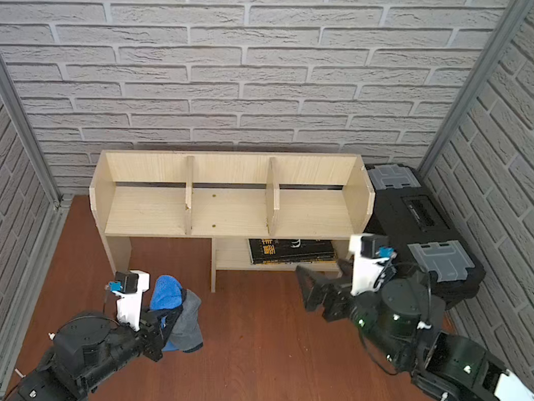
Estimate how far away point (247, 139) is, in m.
1.095
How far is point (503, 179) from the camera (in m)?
0.857
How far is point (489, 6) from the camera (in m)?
0.815
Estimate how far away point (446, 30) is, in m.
0.862
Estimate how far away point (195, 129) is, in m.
1.071
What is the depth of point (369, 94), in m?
0.986
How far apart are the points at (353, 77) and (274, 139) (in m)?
0.265
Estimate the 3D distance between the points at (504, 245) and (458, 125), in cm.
36.5
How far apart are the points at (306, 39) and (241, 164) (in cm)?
34.4
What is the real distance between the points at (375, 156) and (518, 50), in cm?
40.8
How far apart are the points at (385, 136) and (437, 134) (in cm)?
14.1
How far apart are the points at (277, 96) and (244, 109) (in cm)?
9.4
